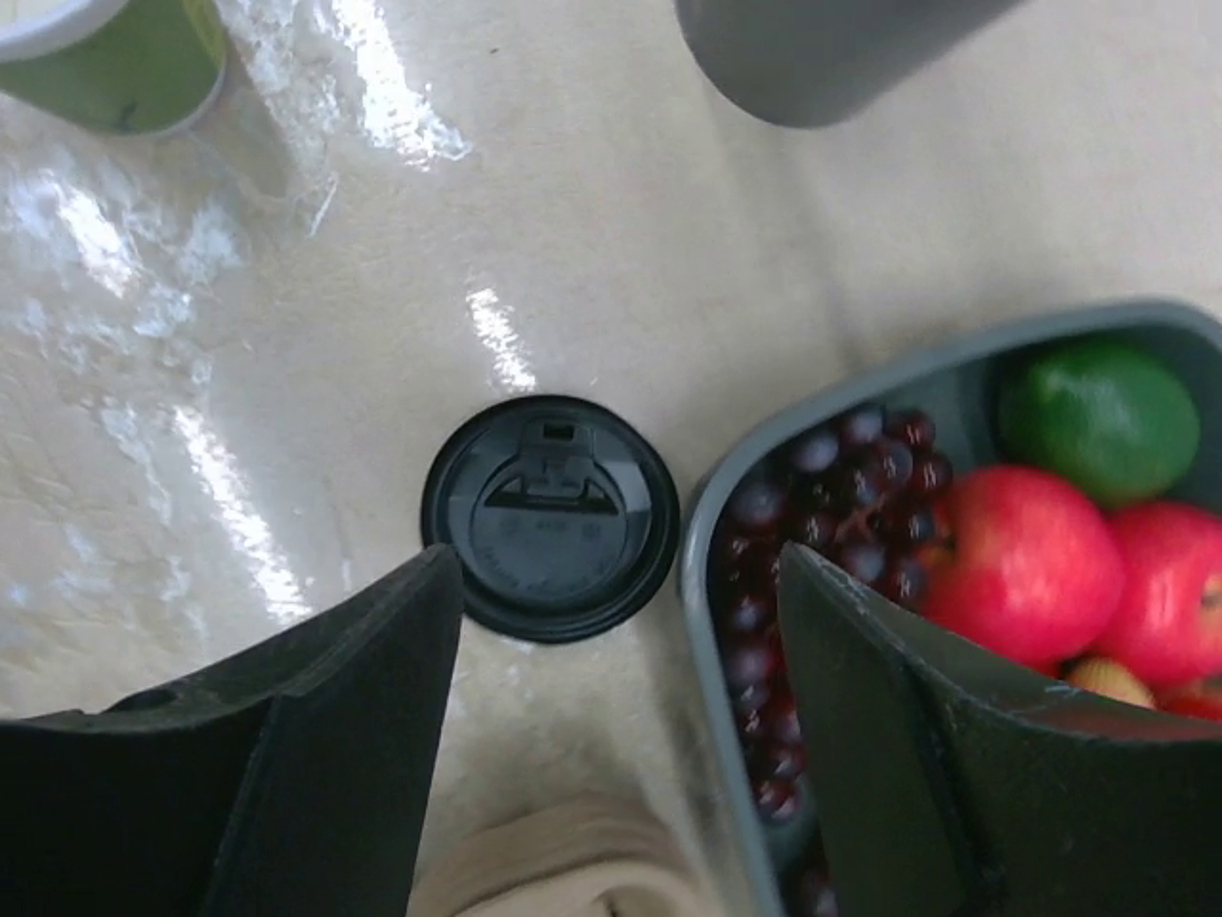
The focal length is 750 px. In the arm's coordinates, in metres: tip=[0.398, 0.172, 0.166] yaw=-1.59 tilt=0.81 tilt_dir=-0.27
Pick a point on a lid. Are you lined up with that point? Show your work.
Lid: pixel (548, 495)
Going straight down, the gripper lands at: (533, 484)
Gap right in the picture ≈ 0.006 m
Gap up in the picture ≈ -0.005 m
Picture right, in the arm's axes = (cos(yaw), sin(yaw)) = (cos(-1.59), sin(-1.59)) = (-0.019, -1.000)
Picture up, in the arm's axes = (-sin(yaw), cos(yaw)) = (1.000, -0.019)
Move = gap right × picture right + gap up × picture up = 0.006 × (-0.019, -1.000) + (-0.005) × (1.000, -0.019) = (-0.005, -0.006) m
Target = tip + move = (0.398, 0.172) + (-0.005, -0.006) = (0.393, 0.166) m
Distance to move = √((-0.005)² + (-0.006)²) = 0.008 m
Lined up (within 0.02 m)? 0.008 < 0.02, so yes
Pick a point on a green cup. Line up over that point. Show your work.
Green cup: pixel (107, 65)
Going straight down, the gripper lands at: (533, 484)
Gap right in the picture ≈ -0.114 m
Gap up in the picture ≈ 0.117 m
Picture right, in the arm's axes = (cos(yaw), sin(yaw)) = (cos(-1.59), sin(-1.59)) = (-0.019, -1.000)
Picture up, in the arm's axes = (-sin(yaw), cos(yaw)) = (1.000, -0.019)
Move = gap right × picture right + gap up × picture up = -0.114 × (-0.019, -1.000) + 0.117 × (1.000, -0.019) = (0.119, 0.112) m
Target = tip + move = (0.398, 0.172) + (0.119, 0.112) = (0.517, 0.284) m
Distance to move = √(0.119² + 0.112²) = 0.163 m
Lined up before moving (within 0.02 m)? 0.163 ≥ 0.02, so no
